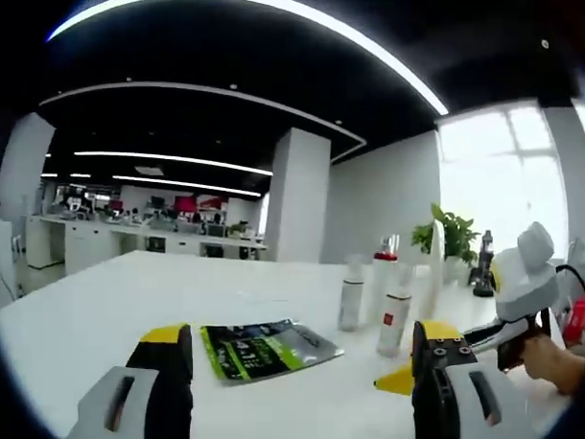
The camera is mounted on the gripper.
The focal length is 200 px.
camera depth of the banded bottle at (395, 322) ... 20 centimetres
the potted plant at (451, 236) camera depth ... 70 centimetres
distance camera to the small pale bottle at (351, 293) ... 29 centimetres
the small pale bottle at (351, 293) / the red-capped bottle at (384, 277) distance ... 8 centimetres
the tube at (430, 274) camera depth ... 24 centimetres
